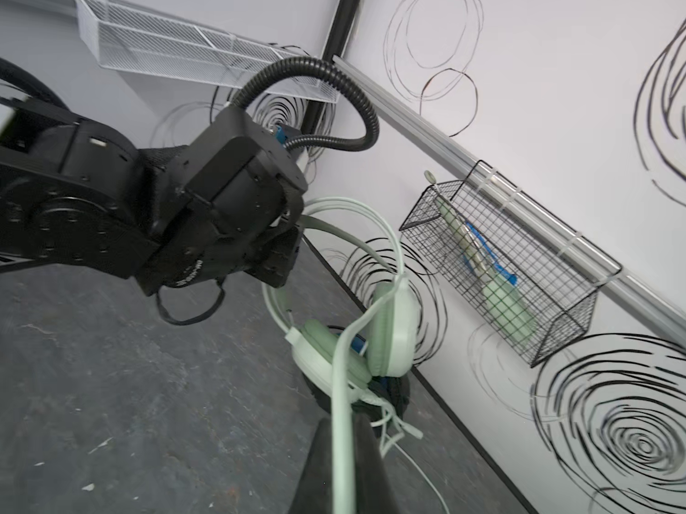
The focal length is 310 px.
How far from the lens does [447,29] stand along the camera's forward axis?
56.8cm

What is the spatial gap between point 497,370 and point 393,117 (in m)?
0.536

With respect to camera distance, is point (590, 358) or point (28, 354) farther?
point (590, 358)

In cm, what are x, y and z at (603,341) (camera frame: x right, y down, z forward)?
(43.1, 13.1, 51.3)

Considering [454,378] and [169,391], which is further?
[454,378]

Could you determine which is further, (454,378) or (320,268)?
(320,268)

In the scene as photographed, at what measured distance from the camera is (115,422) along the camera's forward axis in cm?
43.4

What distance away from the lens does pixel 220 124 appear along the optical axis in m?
0.194

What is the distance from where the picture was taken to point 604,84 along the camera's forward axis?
1.449 feet

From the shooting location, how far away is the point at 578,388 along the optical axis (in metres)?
0.550

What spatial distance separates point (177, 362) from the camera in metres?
0.523

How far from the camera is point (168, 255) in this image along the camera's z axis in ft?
0.700

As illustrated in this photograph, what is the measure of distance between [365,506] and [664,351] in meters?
0.630

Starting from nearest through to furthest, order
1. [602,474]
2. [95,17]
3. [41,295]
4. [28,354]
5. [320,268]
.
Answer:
[95,17] → [28,354] → [41,295] → [602,474] → [320,268]

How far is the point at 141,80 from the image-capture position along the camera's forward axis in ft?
1.717

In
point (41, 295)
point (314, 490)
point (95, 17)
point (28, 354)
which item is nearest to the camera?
point (314, 490)

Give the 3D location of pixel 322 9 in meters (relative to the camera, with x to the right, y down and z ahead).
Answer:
(-0.043, -0.490, 0.647)

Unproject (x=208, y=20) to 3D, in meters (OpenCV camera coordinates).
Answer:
(-0.233, -0.382, 0.526)

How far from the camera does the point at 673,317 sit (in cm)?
42.2

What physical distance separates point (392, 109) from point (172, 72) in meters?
0.398

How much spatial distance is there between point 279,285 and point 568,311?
466mm

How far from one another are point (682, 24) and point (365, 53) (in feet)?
1.673

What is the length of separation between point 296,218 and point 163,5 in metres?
0.478
